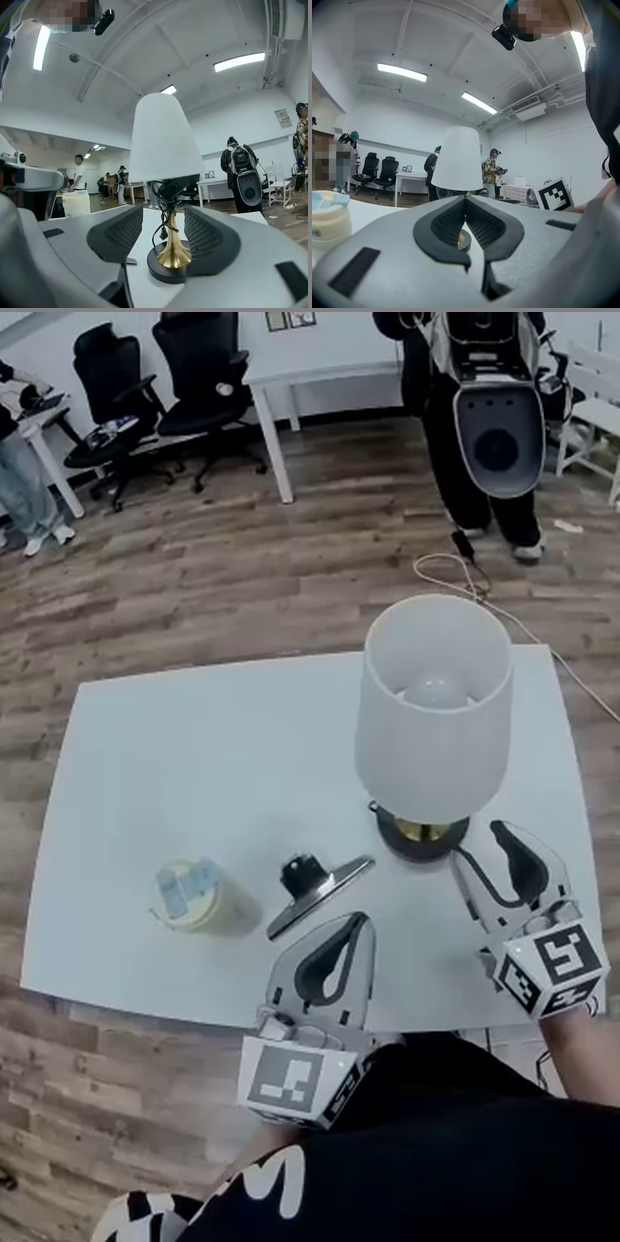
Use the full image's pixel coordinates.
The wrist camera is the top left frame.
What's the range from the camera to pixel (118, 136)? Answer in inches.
128.1in
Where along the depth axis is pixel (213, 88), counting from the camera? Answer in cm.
215.9cm
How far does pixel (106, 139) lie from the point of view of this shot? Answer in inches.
113.3in
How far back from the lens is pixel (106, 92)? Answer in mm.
2383mm
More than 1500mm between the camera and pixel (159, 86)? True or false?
true
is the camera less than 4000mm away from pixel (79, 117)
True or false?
true
